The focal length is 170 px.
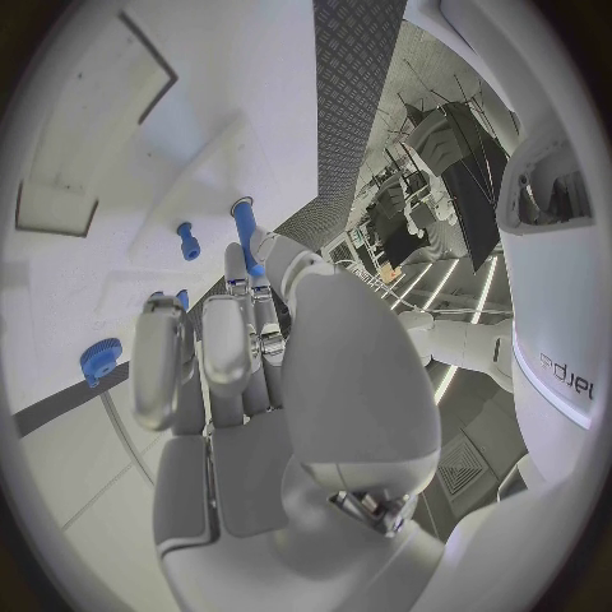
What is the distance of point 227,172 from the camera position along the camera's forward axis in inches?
3.70

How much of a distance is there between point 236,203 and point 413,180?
248.1 cm

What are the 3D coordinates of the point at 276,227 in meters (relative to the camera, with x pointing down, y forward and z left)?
(-0.082, 0.218, 0.032)

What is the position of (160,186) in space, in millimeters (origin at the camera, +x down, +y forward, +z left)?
(-51, 66, 76)

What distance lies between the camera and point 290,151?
4.36 inches

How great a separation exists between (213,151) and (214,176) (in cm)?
1.7

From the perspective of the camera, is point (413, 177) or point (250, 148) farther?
point (413, 177)

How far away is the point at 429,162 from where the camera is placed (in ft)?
3.364

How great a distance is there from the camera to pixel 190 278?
17.2cm

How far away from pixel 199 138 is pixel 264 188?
75 millimetres

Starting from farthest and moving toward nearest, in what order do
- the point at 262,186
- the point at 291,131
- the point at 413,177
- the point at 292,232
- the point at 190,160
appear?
the point at 413,177 > the point at 292,232 > the point at 262,186 > the point at 291,131 > the point at 190,160

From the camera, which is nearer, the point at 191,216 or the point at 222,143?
the point at 222,143

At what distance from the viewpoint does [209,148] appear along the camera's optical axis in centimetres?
7.1

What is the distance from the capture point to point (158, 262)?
111 mm

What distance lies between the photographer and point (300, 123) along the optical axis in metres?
0.092

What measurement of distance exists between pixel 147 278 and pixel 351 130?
22.3 centimetres

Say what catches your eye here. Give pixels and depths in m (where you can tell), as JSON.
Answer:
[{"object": "short blue peg", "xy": [189, 241], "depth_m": 0.104}, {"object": "long blue peg", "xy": [247, 237]}, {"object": "gear", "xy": [101, 361]}]

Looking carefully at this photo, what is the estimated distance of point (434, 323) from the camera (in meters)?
0.353
